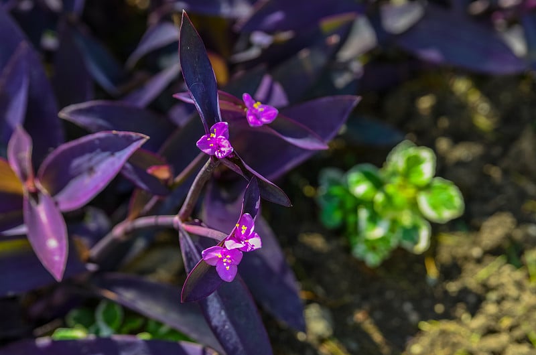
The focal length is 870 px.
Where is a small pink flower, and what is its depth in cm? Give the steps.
Pixel: (223, 261)
Edges: (205, 249), (237, 270)
Apparent size = √((237 − 205)² + (270 − 249)²) = 38 px
True size ≈ 2.0 cm
Distance from the camera = focal length × true size ÷ apparent size = 870 × 2.0 ÷ 38 = 45.8 cm
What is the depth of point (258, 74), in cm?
59.1
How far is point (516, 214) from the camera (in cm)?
68.3
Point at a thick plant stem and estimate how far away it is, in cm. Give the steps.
Pixel: (126, 230)
Edges: (90, 251), (175, 216)
Apparent size = √((175 − 90)² + (251 − 216)²) = 92 px
True size ≈ 5.9 cm
Distance from the camera = focal length × true size ÷ apparent size = 870 × 5.9 ÷ 92 = 55.8 cm
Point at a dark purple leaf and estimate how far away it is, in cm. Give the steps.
Pixel: (260, 263)
Edges: (210, 188), (303, 329)
Apparent size = √((303 − 210)² + (329 − 188)²) = 169 px
True size ≈ 11.2 cm
Distance from the camera = focal length × true size ÷ apparent size = 870 × 11.2 ÷ 169 = 57.7 cm
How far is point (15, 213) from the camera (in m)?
0.568
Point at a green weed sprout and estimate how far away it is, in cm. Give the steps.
Pixel: (388, 202)
Edges: (321, 216), (459, 190)
Apparent size = √((459 − 321)² + (216 − 190)²) = 140 px
True size ≈ 10.5 cm
Distance from the camera = focal length × true size ÷ apparent size = 870 × 10.5 ÷ 140 = 65.2 cm
